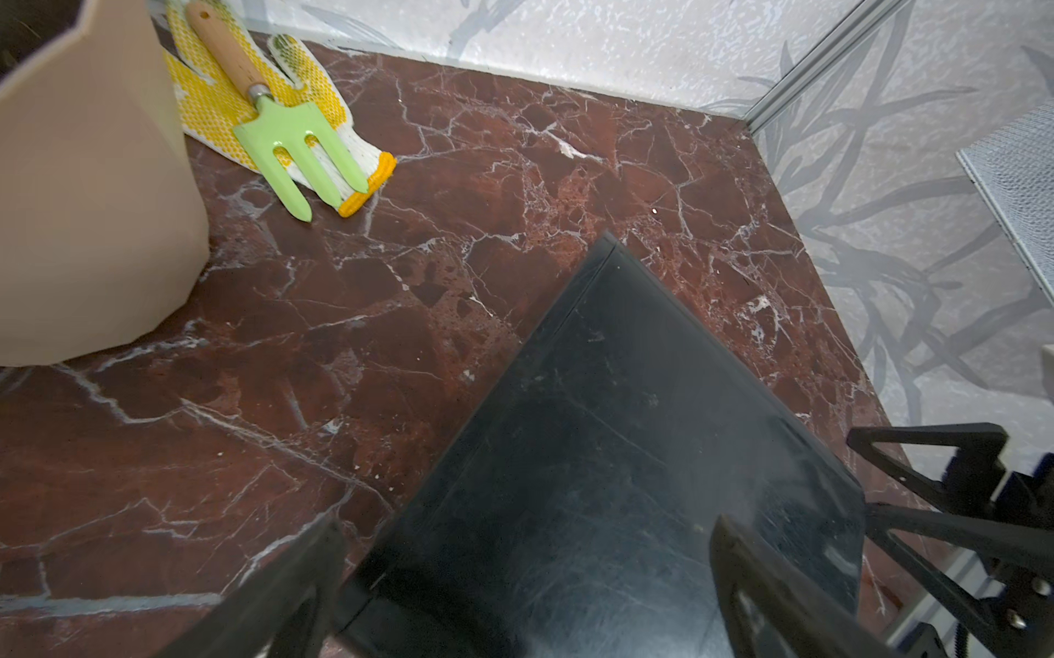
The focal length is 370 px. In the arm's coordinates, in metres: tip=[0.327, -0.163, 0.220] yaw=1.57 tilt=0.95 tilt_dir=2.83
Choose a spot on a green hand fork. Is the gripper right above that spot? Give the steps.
Green hand fork: pixel (283, 126)
Going straight down, the gripper lands at: (494, 530)
Offset right in the image ≈ -0.141 m
Offset up in the image ≈ 0.279 m
Image right, in the arm's axes = (cos(yaw), sin(yaw)) = (cos(1.57), sin(1.57)) = (0.001, 1.000)
Image up, in the arm's axes = (-sin(yaw), cos(yaw)) = (-1.000, 0.001)
Move = offset right × image right + offset up × image up = -0.141 × (0.001, 1.000) + 0.279 × (-1.000, 0.001) = (-0.279, -0.141) m
Goal = tip + move = (0.327, -0.163) + (-0.279, -0.141) = (0.048, -0.304) m
Length of the move = √((-0.279)² + (-0.141)²) = 0.313 m
Lined up (within 0.02 m)? 0.313 ≥ 0.02, so no
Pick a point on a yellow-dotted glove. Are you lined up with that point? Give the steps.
Yellow-dotted glove: pixel (214, 108)
Going straight down, the gripper lands at: (494, 530)
Offset right in the image ≈ -0.192 m
Offset up in the image ≈ 0.282 m
Image right, in the arm's axes = (cos(yaw), sin(yaw)) = (cos(1.57), sin(1.57)) = (0.001, 1.000)
Image up, in the arm's axes = (-sin(yaw), cos(yaw)) = (-1.000, 0.001)
Move = offset right × image right + offset up × image up = -0.192 × (0.001, 1.000) + 0.282 × (-1.000, 0.001) = (-0.282, -0.192) m
Goal = tip + move = (0.327, -0.163) + (-0.282, -0.192) = (0.045, -0.355) m
Length of the move = √((-0.282)² + (-0.192)²) = 0.341 m
Lined up (within 0.02 m)? 0.341 ≥ 0.02, so no
